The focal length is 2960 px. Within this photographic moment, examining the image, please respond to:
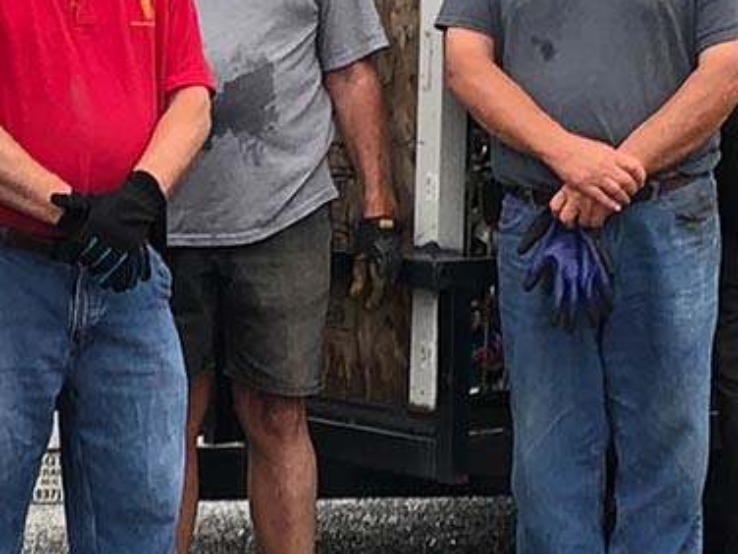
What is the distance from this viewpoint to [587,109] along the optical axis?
6317mm

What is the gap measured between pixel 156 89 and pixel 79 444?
73 cm

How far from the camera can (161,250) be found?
620 cm

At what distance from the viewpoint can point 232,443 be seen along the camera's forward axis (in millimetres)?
6900

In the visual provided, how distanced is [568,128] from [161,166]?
1.02 meters

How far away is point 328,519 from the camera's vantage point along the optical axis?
9.09 m

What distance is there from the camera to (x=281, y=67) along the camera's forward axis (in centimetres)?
646

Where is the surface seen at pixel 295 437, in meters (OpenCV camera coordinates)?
(-0.16, 0.36, 6.61)

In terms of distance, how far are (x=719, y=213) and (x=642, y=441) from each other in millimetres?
622

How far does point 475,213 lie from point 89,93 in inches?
50.8

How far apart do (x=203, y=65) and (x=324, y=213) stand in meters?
0.72

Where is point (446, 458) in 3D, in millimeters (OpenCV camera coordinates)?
(173, 406, 6648)

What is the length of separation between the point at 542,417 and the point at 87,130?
131cm

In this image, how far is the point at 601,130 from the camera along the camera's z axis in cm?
632

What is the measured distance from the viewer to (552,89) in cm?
634

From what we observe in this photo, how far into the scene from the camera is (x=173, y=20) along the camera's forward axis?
5.90m

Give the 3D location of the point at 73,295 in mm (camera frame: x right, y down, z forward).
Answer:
(-582, 37, 5822)

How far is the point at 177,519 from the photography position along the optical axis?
625 centimetres
